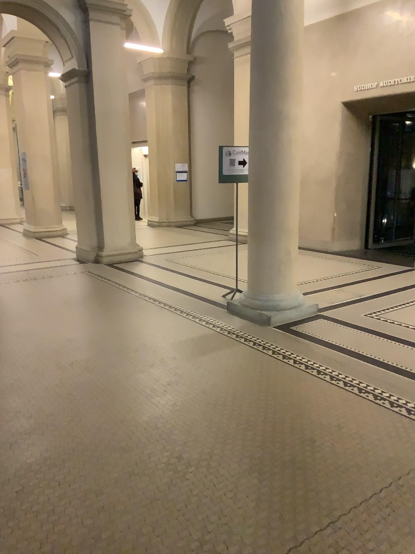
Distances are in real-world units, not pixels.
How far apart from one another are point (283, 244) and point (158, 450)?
271 centimetres

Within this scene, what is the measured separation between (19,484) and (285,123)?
12.2 ft

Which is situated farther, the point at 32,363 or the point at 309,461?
the point at 32,363

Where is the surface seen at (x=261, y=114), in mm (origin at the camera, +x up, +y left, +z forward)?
(1534, -540, 4516)

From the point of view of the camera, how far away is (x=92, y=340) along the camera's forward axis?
4270mm

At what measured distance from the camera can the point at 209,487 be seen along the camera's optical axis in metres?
2.28

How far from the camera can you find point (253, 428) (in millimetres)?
2787

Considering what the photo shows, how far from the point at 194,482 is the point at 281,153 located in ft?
10.5

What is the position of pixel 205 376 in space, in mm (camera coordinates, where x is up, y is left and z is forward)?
(-807, 10, 3512)

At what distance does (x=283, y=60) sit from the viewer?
4.34 metres

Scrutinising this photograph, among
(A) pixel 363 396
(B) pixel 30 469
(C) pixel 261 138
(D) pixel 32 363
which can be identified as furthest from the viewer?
(C) pixel 261 138

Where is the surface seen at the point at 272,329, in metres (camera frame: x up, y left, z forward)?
(-0.57, -0.65, 4.53)

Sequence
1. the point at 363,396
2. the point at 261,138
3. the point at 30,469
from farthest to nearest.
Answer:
the point at 261,138, the point at 363,396, the point at 30,469

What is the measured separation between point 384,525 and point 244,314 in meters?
2.97

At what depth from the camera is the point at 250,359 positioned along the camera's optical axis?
12.5 feet

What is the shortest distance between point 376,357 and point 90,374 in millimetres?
2311

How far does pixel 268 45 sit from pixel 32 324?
141 inches

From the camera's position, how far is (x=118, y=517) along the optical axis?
2088 mm

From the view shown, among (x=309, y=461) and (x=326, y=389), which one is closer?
(x=309, y=461)

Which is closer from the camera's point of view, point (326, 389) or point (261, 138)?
point (326, 389)

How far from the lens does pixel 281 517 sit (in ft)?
6.80

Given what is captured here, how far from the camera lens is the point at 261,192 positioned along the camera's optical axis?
473 cm

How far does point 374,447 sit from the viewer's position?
256 centimetres
